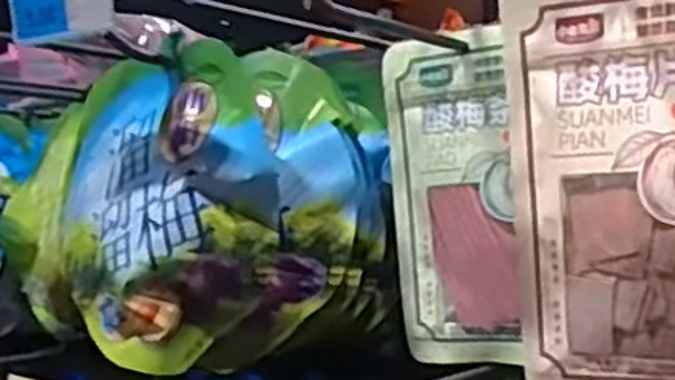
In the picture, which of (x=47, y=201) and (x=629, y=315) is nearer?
(x=629, y=315)

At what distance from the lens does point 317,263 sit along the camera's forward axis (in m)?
0.53

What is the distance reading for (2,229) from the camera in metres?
0.75

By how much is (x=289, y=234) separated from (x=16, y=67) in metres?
1.39

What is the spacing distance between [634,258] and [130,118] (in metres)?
0.32

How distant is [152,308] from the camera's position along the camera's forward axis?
20.60 inches

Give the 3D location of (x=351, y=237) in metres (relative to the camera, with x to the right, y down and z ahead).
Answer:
(0.009, 0.027, 0.535)

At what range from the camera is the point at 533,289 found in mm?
409

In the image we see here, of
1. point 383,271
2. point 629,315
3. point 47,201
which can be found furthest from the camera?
point 47,201

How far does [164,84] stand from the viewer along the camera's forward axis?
0.55 m

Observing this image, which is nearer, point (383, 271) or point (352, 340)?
point (383, 271)

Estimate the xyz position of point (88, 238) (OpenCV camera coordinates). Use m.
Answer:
(-0.142, 0.028, 0.563)

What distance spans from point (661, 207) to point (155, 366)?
0.30 meters

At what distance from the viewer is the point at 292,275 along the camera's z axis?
538mm

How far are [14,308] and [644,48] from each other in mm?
606

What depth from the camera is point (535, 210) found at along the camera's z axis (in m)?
0.41

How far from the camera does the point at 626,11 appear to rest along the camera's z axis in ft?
1.24

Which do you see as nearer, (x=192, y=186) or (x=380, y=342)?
(x=192, y=186)

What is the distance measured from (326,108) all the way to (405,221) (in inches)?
3.21

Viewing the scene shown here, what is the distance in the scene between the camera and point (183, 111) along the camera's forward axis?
0.53m

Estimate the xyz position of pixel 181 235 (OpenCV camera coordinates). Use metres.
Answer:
(-0.080, 0.024, 0.503)

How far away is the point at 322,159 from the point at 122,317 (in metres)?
0.14

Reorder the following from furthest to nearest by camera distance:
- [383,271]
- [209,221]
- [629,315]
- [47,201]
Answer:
[47,201] > [383,271] > [209,221] > [629,315]
